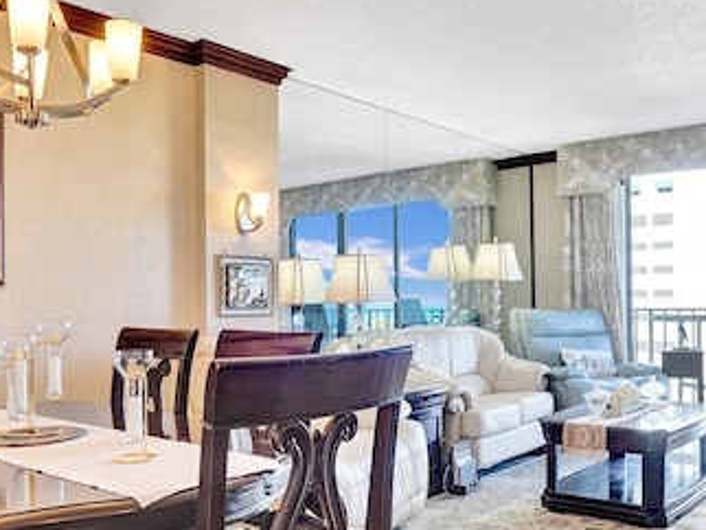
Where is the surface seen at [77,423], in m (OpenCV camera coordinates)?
(-0.86, 0.50, 2.32)

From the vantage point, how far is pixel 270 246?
15.3ft

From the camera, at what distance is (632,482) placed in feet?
13.3

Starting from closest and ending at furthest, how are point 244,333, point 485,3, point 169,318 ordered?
1. point 244,333
2. point 485,3
3. point 169,318

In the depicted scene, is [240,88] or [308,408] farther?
[240,88]

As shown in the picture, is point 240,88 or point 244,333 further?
point 240,88

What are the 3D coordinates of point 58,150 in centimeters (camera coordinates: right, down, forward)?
(-145, -56, 371)

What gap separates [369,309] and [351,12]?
3.87m

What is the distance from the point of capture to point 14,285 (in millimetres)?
3510

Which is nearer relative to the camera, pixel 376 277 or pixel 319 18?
pixel 319 18

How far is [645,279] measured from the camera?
6550 mm

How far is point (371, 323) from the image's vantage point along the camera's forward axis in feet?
23.3

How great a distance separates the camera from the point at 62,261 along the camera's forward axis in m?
3.71

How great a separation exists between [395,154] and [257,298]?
2890 millimetres

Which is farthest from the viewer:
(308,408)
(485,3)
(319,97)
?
(319,97)

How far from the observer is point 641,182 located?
21.6 ft

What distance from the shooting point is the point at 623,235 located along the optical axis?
21.4 feet

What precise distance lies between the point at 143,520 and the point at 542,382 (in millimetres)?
4380

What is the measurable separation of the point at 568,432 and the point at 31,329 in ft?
8.98

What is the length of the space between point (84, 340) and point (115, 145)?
103cm

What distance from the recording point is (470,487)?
425 cm

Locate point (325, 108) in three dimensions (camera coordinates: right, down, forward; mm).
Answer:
(-194, -1158, 5460)

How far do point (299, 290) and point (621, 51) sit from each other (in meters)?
2.38
